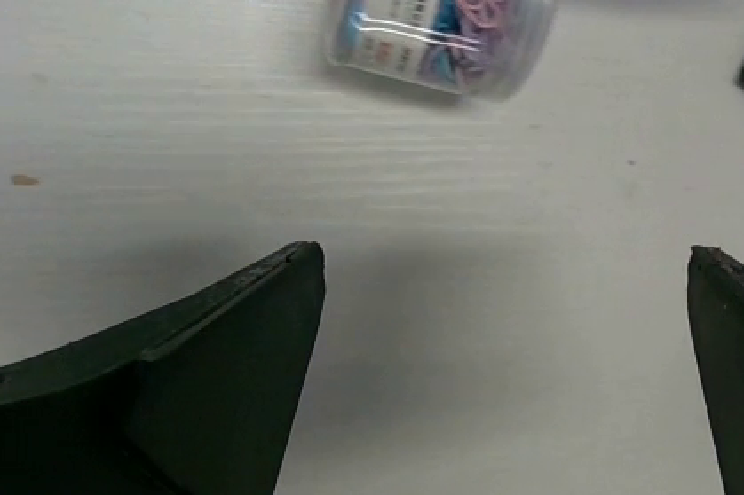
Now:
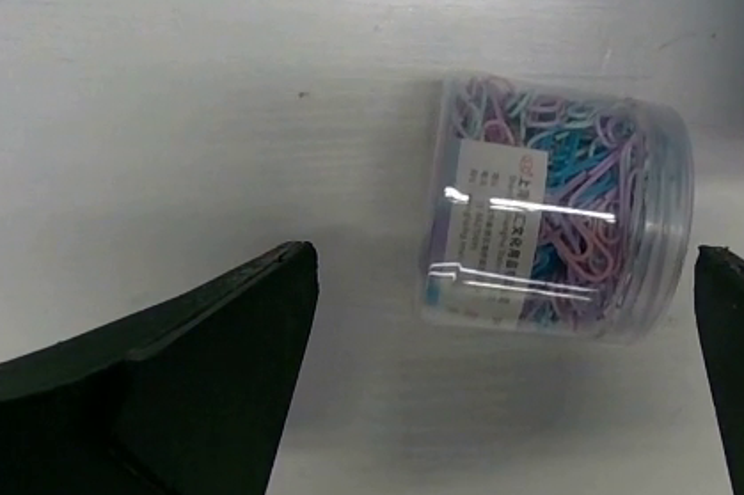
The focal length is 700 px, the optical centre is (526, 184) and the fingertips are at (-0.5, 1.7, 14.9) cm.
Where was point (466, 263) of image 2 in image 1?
[380, 11]
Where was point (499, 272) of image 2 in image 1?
[407, 21]
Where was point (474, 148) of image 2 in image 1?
out of view
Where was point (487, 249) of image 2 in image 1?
out of view
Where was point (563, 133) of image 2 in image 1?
out of view
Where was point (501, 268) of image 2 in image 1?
[409, 18]
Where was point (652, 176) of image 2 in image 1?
out of view
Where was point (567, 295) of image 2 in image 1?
[459, 45]
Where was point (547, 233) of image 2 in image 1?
out of view
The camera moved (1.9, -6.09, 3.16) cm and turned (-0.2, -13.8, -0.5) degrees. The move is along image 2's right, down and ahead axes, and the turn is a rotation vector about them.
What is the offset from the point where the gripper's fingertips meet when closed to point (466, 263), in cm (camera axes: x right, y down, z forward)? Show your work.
Match in image 1: (380, 11)
Lens distortion: small
Corrected for the turn = (380, 11) rotated by (0.2, 13.8, 0.5) degrees = (552, 11)
Shift in y = 11 - 263 = -252 px
Pixels from centre = 11 - 184 = -173 px
Depth = (focal length × move down - pixels from centre × move ahead) / shift = (700 × (-6.09) - (-173) × 3.16) / (-252) = (-4263 - (-546.68)) / (-252) = -3716.32 / (-252) = 14.7 cm
Right of the camera = (x - centre x) × depth / focal length = (466 - 526) × 14.7 / 700 = -1.3 cm
Down from the camera = (y - centre y) × depth / focal length = (263 - 184) × 14.7 / 700 = 1.7 cm
From the fingertips = (right, down, depth) - fingertips = (-1.3, 1.7, 14.7) - (-0.5, 1.7, 14.9) = (-0.8, 0.0, -0.2) cm
Is that point where the fingertips would close? yes
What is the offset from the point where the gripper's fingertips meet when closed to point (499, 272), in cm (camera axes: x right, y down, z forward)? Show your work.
Match in image 1: (407, 21)
Lens distortion: small
Corrected for the turn = (407, 21) rotated by (0.2, 13.8, 0.5) degrees = (578, 20)
Shift in y = 20 - 272 = -252 px
Pixels from centre = 20 - 184 = -164 px
Depth = (focal length × move down - pixels from centre × move ahead) / shift = (700 × (-6.09) - (-164) × 3.16) / (-252) = (-4263 - (-518.24)) / (-252) = -3744.76 / (-252) = 14.9 cm
Right of the camera = (x - centre x) × depth / focal length = (499 - 526) × 14.9 / 700 = -0.6 cm
Down from the camera = (y - centre y) × depth / focal length = (272 - 184) × 14.9 / 700 = 1.9 cm
From the fingertips = (right, down, depth) - fingertips = (-0.6, 1.9, 14.9) - (-0.5, 1.7, 14.9) = (-0.1, 0.2, 0.0) cm
Is that point where the fingertips would close? yes
